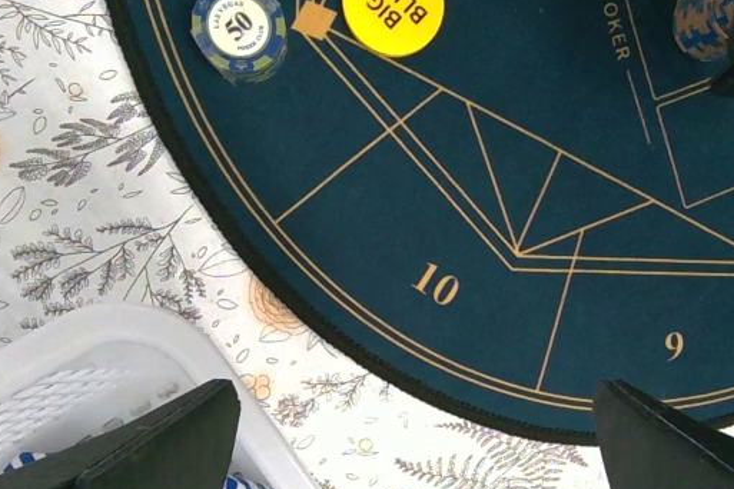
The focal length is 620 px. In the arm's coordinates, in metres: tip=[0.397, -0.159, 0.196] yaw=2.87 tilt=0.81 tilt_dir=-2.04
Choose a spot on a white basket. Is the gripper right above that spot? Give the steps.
White basket: pixel (33, 388)
Where the gripper would land: (356, 314)
Error right in the image: about -0.126 m
Error up in the image: about -0.017 m
Image right, in the arm's axes = (cos(yaw), sin(yaw)) = (cos(2.87), sin(2.87)) = (-0.963, 0.268)
Image up, in the arm's axes = (-sin(yaw), cos(yaw)) = (-0.268, -0.963)
Move = error right * image right + error up * image up = -0.126 * (-0.963, 0.268) + (-0.017) * (-0.268, -0.963) = (0.126, -0.017) m
Goal = tip + move = (0.397, -0.159) + (0.126, -0.017) = (0.523, -0.176) m
Length of the move = sqrt(0.126^2 + (-0.017)^2) = 0.127 m
Lined up (within 0.02 m)? 0.127 >= 0.02, so no
